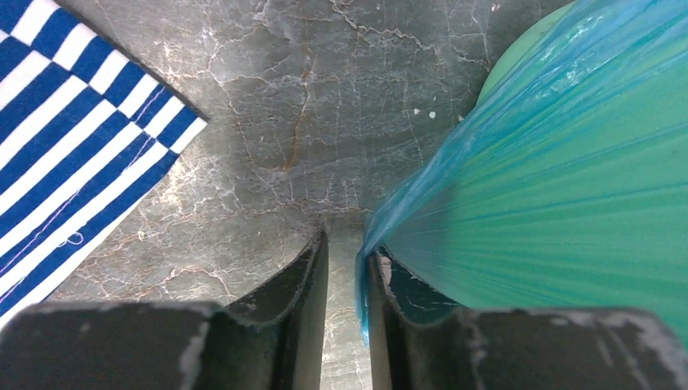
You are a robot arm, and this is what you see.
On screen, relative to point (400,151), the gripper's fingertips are lower.
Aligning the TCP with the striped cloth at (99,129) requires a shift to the left.
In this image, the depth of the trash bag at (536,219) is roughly 0.168m.
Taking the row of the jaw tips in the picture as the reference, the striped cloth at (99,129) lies above it.
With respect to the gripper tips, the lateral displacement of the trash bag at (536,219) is 0.092m right.
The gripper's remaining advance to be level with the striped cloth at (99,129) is 0.006m.
